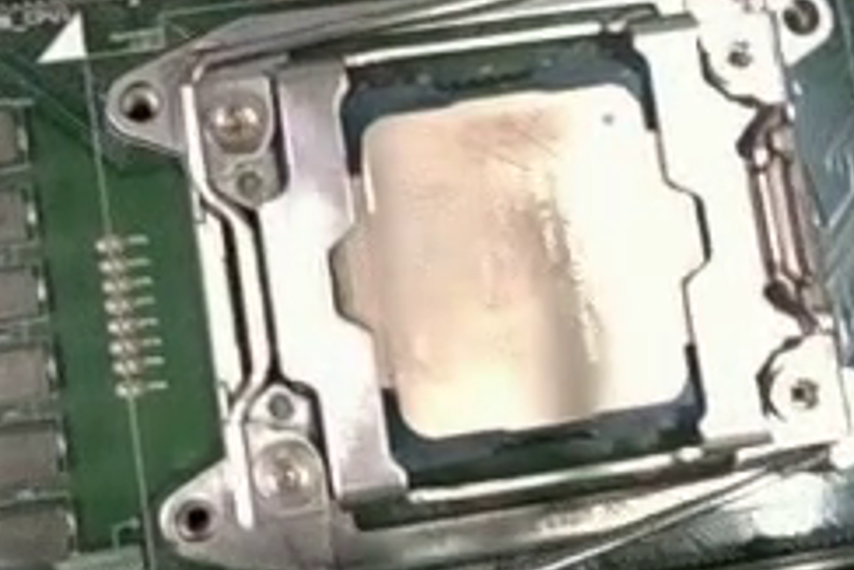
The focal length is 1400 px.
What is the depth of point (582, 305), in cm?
18.3
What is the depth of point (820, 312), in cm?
18.7
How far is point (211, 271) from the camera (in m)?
0.184
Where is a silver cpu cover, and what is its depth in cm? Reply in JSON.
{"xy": [505, 222], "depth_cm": 18.3}
